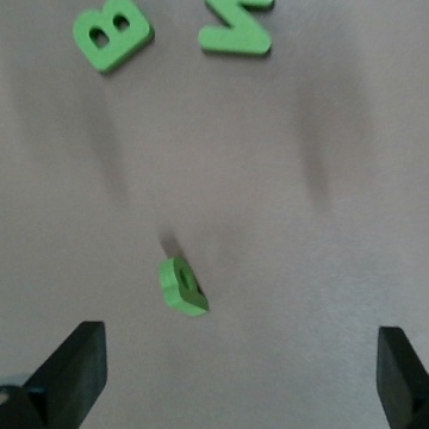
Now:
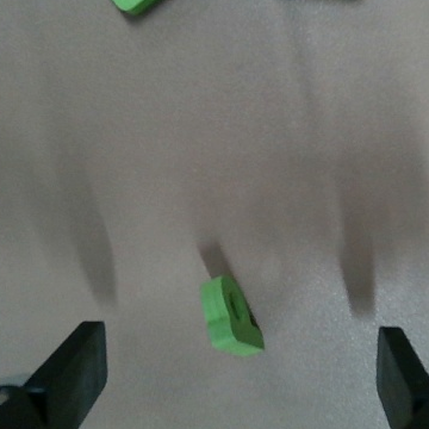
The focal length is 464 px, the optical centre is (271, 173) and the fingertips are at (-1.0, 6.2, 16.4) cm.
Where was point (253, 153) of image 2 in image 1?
[196, 167]
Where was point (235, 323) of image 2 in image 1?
[185, 291]
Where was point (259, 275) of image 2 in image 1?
[204, 256]
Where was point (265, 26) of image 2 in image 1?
[200, 78]
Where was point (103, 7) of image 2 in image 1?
[84, 68]
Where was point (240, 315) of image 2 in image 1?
[189, 285]
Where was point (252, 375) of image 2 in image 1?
[201, 331]
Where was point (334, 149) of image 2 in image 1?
[255, 163]
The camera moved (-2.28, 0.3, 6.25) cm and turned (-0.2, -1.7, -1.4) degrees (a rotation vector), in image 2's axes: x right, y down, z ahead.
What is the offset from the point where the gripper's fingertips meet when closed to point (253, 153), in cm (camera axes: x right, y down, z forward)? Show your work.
Match in image 1: (196, 167)
Lens distortion: small
With the camera's turn undone = (196, 167) rotated by (0.2, 1.7, 1.4) degrees = (210, 164)
Disparity in x = 210 − 253 = -43 px
Pixels from centre = 210 − 271 = -61 px
Depth = (focal length × move right − pixels from centre × move ahead) / disparity = (464 × (-2.28) − (-61) × 6.25) / (-43) = (-1057.92 − (-381.25)) / (-43) = -676.67 / (-43) = 15.7 cm
Right of the camera = (x − centre x) × depth / focal length = (253 − 271) × 15.7 / 464 = -0.6 cm
Down from the camera = (y − centre y) × depth / focal length = (153 − 173) × 15.7 / 464 = -0.7 cm
Offset = (right, down, depth) − fingertips = (-0.6, -0.7, 15.7) − (-1.0, 6.2, 16.4) = (0.4, -6.9, -0.7) cm
Between the fingers? no
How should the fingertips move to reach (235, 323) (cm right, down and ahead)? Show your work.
Match in image 1: (185, 291)
Lens distortion: small
With the camera's turn undone = (185, 291) rotated by (0.2, 1.7, 1.4) degrees = (196, 287)
Disparity in x = 196 − 235 = -39 px
Pixels from centre = 196 − 271 = -75 px
Depth = (focal length × move right − pixels from centre × move ahead) / disparity = (464 × (-2.28) − (-75) × 6.25) / (-39) = (-1057.92 − (-468.75)) / (-39) = -589.17 / (-39) = 15.1 cm
Right of the camera = (x − centre x) × depth / focal length = (235 − 271) × 15.1 / 464 = -1.2 cm
Down from the camera = (y − centre y) × depth / focal length = (323 − 173) × 15.1 / 464 = 4.9 cm
Offset = (right, down, depth) − fingertips = (-1.2, 4.9, 15.1) − (-1.0, 6.2, 16.4) = (-0.2, -1.3, -1.3) cm
Between the fingers? maybe
